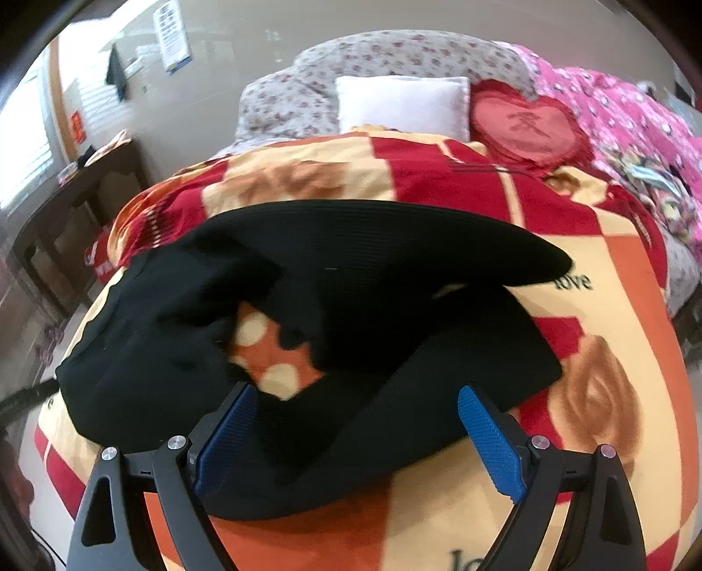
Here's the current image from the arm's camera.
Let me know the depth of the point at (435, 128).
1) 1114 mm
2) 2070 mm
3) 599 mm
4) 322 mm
3)
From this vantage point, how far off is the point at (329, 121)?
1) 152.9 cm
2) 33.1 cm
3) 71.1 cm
3)
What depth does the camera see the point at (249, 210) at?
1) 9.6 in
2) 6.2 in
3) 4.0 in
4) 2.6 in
2)
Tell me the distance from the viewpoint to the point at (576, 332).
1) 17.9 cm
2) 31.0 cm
1)
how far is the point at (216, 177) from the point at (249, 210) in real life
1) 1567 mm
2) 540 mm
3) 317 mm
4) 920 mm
3)
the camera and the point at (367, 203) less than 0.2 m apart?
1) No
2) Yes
2)
